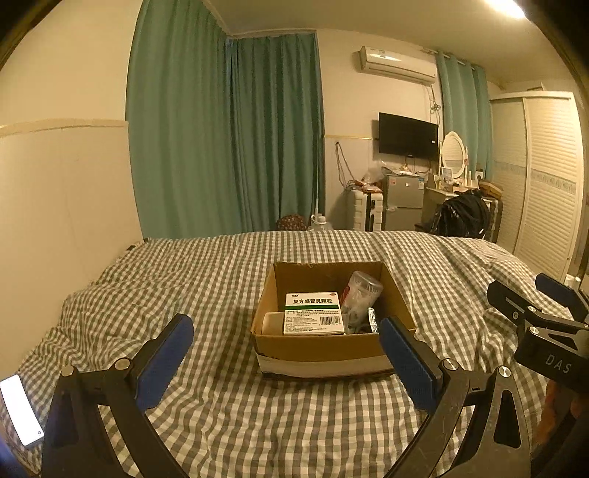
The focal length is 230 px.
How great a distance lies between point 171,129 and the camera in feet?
3.281

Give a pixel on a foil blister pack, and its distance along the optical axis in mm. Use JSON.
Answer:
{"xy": [373, 318], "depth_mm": 326}

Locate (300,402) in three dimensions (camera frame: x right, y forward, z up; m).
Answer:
(0.020, 0.264, -0.211)

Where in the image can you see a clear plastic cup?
(363,294)

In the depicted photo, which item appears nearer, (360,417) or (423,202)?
(360,417)

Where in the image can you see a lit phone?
(20, 408)

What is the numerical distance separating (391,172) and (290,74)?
4.879 feet

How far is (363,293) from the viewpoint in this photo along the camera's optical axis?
0.377 metres

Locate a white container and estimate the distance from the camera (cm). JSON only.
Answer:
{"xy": [272, 324], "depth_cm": 32.0}

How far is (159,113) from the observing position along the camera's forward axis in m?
0.854

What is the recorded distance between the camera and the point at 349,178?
2.214 meters

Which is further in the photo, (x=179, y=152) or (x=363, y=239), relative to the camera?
(x=179, y=152)

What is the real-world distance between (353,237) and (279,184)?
6.004ft

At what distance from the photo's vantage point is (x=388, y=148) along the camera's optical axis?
2010 millimetres

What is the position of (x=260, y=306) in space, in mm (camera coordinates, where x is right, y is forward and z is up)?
(-37, 323, -80)

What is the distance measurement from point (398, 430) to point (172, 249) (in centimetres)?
79.8

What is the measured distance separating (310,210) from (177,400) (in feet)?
7.678

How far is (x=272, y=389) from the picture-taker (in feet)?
0.966

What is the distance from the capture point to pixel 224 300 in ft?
1.581

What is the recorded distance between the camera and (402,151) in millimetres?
2002

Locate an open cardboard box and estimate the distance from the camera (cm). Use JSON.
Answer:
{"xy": [320, 353], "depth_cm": 26.6}

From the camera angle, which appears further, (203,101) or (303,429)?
(203,101)
